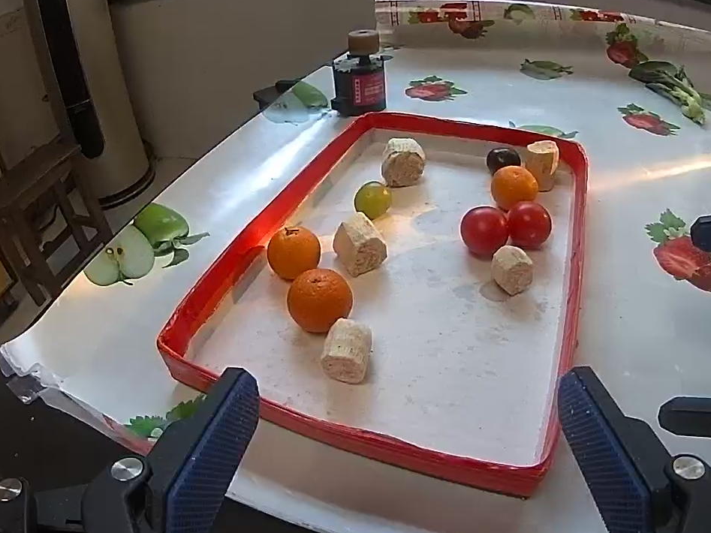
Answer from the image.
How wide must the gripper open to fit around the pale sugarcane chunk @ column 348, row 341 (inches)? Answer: Roughly 0.9 inches.
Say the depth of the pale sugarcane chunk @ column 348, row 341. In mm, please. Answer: The camera is 223 millimetres from the pale sugarcane chunk @ column 348, row 341.
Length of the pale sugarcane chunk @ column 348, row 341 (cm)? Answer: 3.2 centimetres, roughly.
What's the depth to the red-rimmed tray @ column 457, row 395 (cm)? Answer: 22.5 centimetres or so.
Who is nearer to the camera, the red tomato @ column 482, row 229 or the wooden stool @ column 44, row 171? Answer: The red tomato is nearer.
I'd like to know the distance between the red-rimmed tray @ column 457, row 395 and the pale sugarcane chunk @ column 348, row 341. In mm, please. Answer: They're about 61 millimetres apart.
